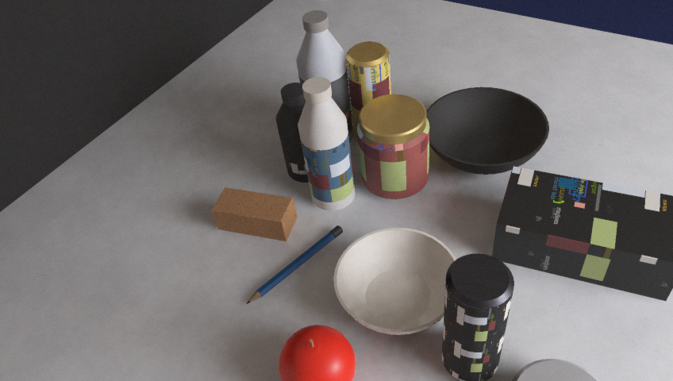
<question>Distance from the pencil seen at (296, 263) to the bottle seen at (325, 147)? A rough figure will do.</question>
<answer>Approx. 5 inches.</answer>
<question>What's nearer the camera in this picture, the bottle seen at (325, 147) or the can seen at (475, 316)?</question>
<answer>The can.</answer>
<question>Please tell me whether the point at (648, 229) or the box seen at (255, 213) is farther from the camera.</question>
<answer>The box seen at (255, 213).</answer>
